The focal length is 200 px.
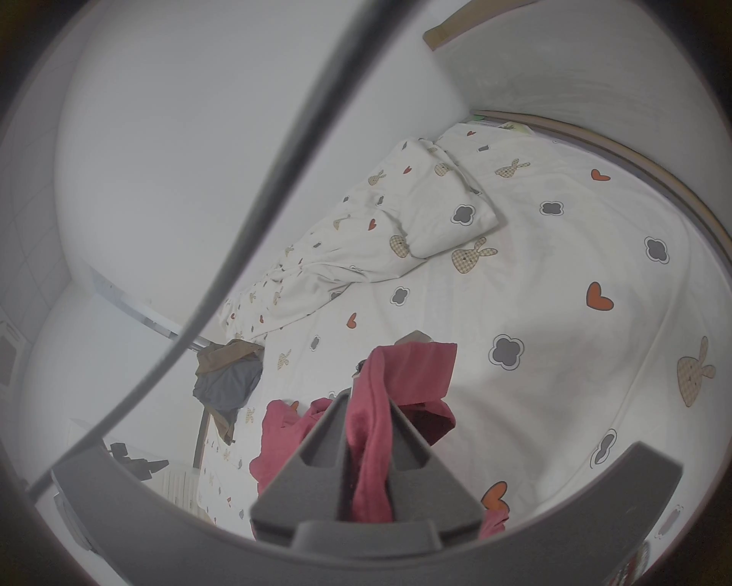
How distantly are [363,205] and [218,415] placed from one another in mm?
1022

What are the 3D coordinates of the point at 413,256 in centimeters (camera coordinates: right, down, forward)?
(9.8, -7.4, 38.8)

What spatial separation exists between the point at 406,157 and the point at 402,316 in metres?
0.575

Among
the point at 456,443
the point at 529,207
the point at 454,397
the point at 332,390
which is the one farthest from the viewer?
the point at 332,390

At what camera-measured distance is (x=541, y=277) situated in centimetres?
22.6

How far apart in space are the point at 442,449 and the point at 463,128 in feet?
3.354

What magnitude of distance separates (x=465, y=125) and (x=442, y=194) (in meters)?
0.604

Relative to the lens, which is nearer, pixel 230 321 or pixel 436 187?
pixel 436 187

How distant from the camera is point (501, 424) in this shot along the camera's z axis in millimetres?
178

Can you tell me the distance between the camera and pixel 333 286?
0.566 meters

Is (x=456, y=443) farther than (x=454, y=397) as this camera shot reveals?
No

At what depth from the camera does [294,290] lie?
65.8 cm

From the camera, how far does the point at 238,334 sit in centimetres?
108.3

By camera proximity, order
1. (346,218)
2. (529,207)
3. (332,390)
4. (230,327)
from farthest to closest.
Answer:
(230,327) → (346,218) → (332,390) → (529,207)

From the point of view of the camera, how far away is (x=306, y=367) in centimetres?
50.5

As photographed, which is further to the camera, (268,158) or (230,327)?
(230,327)

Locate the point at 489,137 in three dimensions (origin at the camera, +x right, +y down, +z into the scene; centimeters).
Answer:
(40.4, -50.6, 46.9)

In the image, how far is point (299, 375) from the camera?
509 mm

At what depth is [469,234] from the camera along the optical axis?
0.323 m

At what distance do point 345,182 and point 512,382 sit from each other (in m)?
0.958

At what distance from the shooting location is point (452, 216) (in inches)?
13.16

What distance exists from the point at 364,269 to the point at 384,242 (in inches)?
3.26

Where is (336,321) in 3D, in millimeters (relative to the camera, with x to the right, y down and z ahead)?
(-76, 73, 522)
